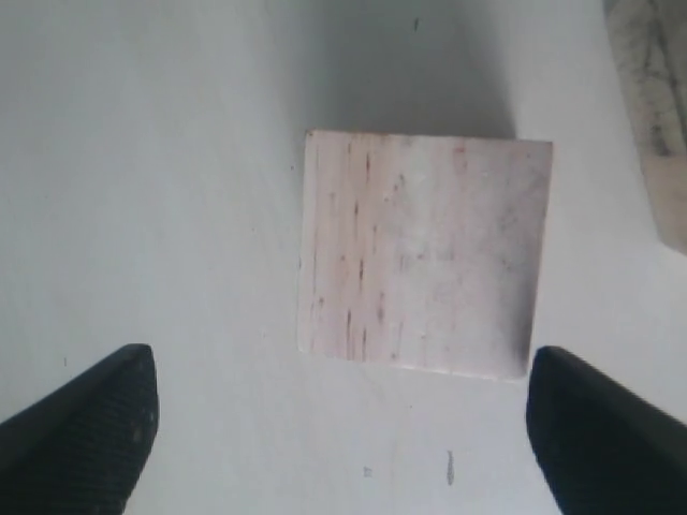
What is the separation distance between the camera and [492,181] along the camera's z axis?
127mm

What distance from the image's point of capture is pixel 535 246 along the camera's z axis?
0.127 m

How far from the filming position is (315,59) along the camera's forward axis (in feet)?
0.623

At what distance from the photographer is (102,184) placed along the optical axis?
0.707 ft

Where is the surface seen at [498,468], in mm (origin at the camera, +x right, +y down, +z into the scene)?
(58, 86, 199)

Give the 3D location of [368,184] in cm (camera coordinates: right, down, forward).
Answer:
(0.7, -1.3, 13.2)

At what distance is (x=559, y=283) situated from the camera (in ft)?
0.604

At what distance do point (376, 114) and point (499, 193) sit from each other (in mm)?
75

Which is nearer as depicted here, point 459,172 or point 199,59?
point 459,172

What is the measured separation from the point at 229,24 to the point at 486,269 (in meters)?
0.132

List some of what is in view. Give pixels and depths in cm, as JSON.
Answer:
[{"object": "larger cube", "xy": [424, 252], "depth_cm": 13.2}]

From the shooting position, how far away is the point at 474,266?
13.0 cm

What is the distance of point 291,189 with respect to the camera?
19.9 centimetres

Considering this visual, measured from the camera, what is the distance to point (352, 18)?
0.608ft

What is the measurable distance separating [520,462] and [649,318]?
2.75 inches

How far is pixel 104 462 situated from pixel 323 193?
0.075m

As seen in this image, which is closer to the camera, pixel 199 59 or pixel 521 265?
pixel 521 265

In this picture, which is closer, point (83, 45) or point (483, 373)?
point (483, 373)
